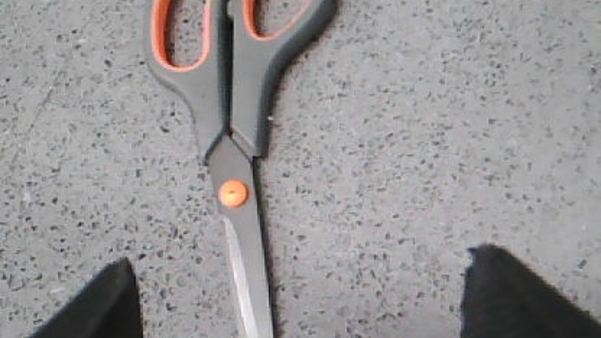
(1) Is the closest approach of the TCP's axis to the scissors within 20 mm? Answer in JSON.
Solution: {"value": false}
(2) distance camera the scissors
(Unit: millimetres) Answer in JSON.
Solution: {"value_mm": 272}
